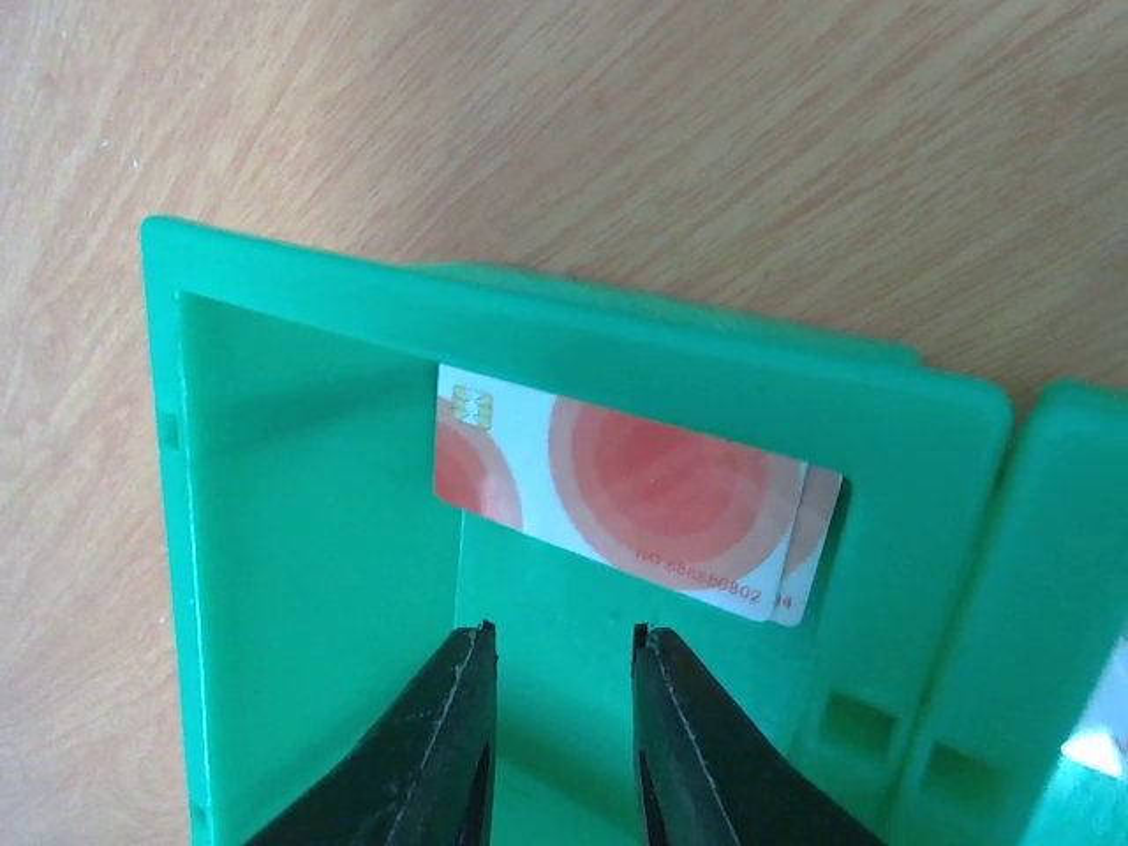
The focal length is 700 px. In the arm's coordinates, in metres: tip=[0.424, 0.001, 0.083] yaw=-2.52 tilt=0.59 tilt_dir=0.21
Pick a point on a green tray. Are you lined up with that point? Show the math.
Green tray: pixel (323, 568)
Where the gripper would land: (703, 534)
Gap right in the picture ≈ -0.072 m
Gap up in the picture ≈ -0.011 m
Picture right, in the arm's axes = (cos(yaw), sin(yaw)) = (cos(-2.52), sin(-2.52)) = (-0.813, -0.582)
Picture up, in the arm's axes = (-sin(yaw), cos(yaw)) = (0.582, -0.813)
Move = gap right × picture right + gap up × picture up = -0.072 × (-0.813, -0.582) + (-0.011) × (0.582, -0.813) = (0.052, 0.051) m
New position = tip + move = (0.424, 0.001) + (0.052, 0.051) = (0.476, 0.052) m
Distance to move = √(0.052² + 0.051²) = 0.073 m
Lined up (within 0.02 m)? 0.073 ≥ 0.02, so no
